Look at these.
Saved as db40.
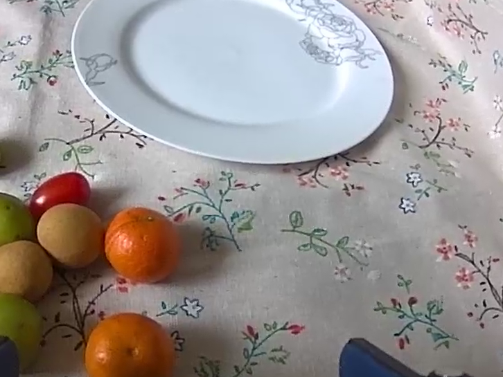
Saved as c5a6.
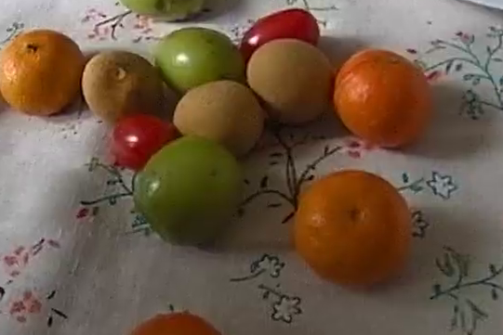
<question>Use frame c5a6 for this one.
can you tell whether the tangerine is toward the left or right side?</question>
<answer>right</answer>
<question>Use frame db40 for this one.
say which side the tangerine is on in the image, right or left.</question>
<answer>left</answer>
